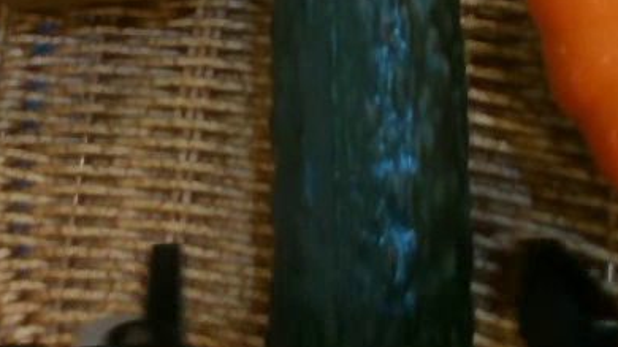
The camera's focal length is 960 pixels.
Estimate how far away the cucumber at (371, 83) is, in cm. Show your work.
Real size ≈ 3.6 cm
Edges: (274, 83), (465, 83)
Size in pixels = 465 - 274 = 191 px
Distance from the camera = focal length × real size / size in pixels = 960 × 3.6 / 191 = 18.1 cm
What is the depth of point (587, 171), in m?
0.206
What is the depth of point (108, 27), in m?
0.239
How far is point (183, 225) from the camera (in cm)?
22.5
